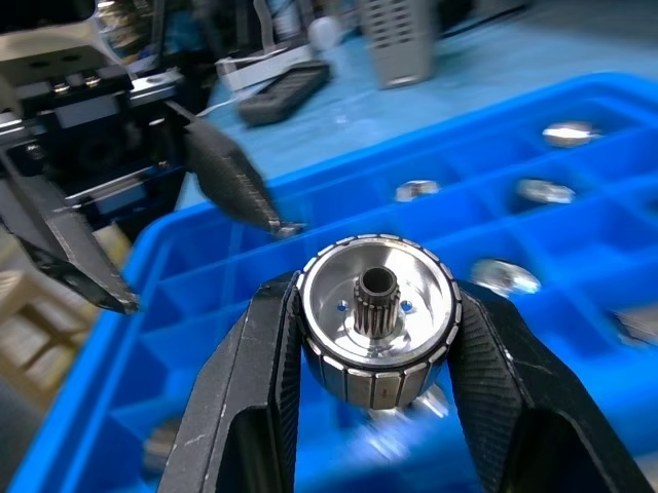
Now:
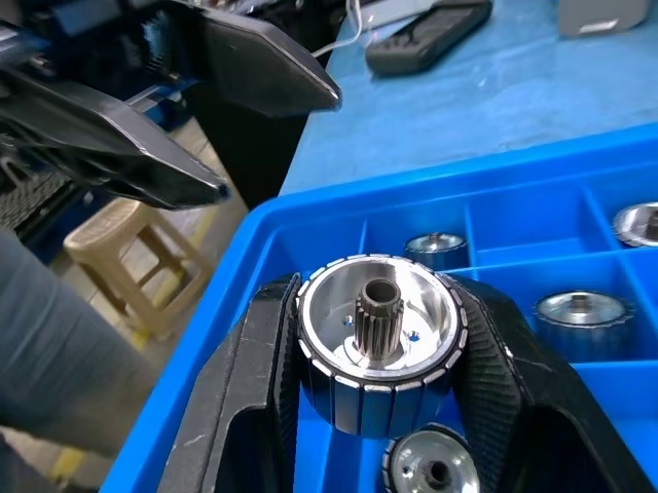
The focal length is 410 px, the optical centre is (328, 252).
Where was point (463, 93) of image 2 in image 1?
[315, 133]
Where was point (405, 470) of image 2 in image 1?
hidden
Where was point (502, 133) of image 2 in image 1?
[343, 157]
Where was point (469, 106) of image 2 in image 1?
[319, 141]
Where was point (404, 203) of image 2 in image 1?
hidden
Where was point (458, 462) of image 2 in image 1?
hidden
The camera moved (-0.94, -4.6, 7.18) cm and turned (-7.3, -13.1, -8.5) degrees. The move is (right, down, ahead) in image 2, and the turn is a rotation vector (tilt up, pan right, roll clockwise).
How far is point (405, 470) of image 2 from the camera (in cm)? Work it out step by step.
In image 1: hidden, so can't triangulate
Depth ≈ 14.0 cm
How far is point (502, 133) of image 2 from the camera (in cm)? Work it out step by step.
In image 1: (343, 157)
Lens distortion: small
Without the rotation = (343, 157) rotated by (7.3, 13.1, 8.5) degrees = (461, 106)
Disparity in x = 461 − 502 = -41 px
Pixels from centre = 461 − 328 = 133 px
Depth = (focal length × move right − pixels from centre × move ahead) ÷ disparity = (410 × (-0.94) − 133 × 7.18) ÷ (-41) = (-385.4 − 954.94) ÷ (-41) = -1340.34 ÷ (-41) = 32.7 cm
